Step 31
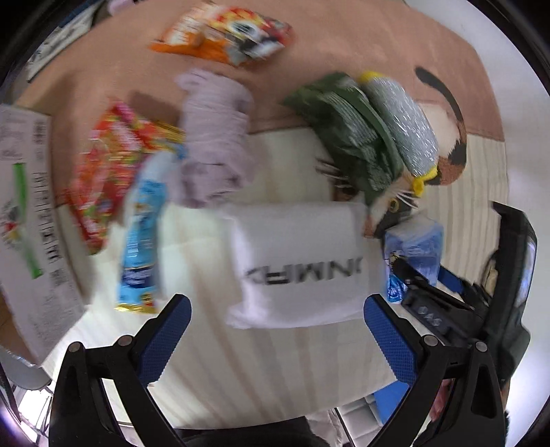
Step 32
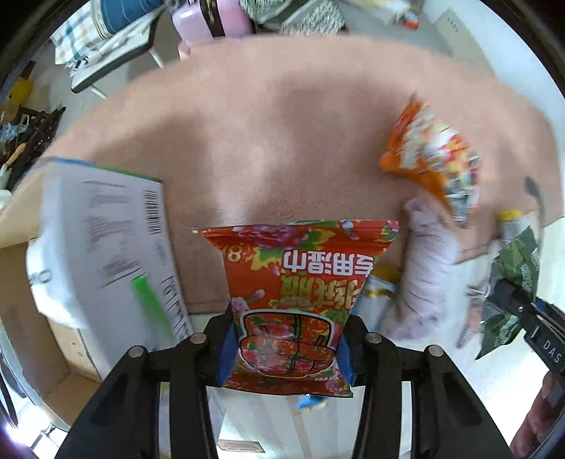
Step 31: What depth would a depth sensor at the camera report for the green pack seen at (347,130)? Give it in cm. 12.3
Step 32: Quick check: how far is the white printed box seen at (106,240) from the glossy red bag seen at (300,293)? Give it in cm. 9.1
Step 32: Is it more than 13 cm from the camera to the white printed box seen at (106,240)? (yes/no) No
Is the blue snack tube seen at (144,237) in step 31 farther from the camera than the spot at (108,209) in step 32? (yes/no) Yes
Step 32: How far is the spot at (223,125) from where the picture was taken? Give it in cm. 13.8
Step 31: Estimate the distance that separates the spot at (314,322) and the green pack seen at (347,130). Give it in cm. 13.4
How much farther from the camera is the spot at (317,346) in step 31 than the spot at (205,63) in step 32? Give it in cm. 6.4
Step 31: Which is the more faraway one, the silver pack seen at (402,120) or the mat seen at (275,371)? mat
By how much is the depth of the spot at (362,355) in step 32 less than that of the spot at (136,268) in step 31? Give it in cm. 6.7
